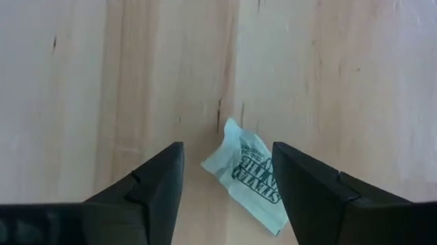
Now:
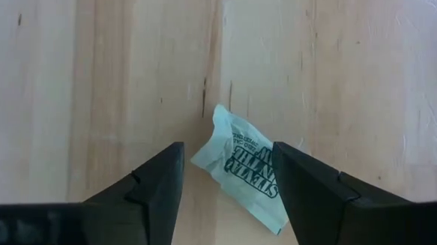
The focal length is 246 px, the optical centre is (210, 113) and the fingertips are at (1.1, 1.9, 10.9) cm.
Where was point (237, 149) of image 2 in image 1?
[244, 159]
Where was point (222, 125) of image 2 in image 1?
[232, 136]
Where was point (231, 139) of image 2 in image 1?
[240, 150]
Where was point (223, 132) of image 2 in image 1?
[232, 143]
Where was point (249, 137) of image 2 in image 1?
[256, 148]
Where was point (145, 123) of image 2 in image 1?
[163, 136]
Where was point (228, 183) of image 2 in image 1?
[234, 189]
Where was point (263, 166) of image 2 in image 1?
[268, 176]
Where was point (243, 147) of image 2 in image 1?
[250, 157]
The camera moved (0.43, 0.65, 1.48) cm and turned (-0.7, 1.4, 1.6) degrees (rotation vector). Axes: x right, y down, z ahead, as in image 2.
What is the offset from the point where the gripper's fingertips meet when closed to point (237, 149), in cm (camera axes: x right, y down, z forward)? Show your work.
Match in image 1: (244, 159)
Lens distortion: small
Without the rotation = (244, 159) rotated by (0.7, -1.4, -1.6) degrees = (239, 155)
Disparity in y = 155 - 149 = 6 px, too small to triangulate
Depth by eye ~ 10.5 cm
Right of the camera = (x - centre x) * depth / focal length = (237 - 210) * 10.5 / 246 = 1.2 cm
Down from the camera = (y - centre y) * depth / focal length = (149 - 113) * 10.5 / 246 = 1.5 cm
From the fingertips = (right, down, depth) - fingertips = (1.2, 1.5, 10.5) - (1.1, 1.9, 10.9) = (0.1, -0.4, -0.4) cm
Between the fingers? yes
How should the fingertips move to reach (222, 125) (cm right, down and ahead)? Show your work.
Match in image 1: (232, 136)
Lens distortion: small
Without the rotation = (232, 136) rotated by (0.7, -1.4, -1.6) degrees = (227, 132)
Disparity in y = 132 - 125 = 7 px, too small to triangulate
Depth by eye ~ 10.5 cm
Right of the camera = (x - centre x) * depth / focal length = (222 - 210) * 10.5 / 246 = 0.5 cm
Down from the camera = (y - centre y) * depth / focal length = (125 - 113) * 10.5 / 246 = 0.5 cm
From the fingertips = (right, down, depth) - fingertips = (0.5, 0.5, 10.5) - (1.1, 1.9, 10.9) = (-0.6, -1.4, -0.4) cm
Between the fingers? maybe
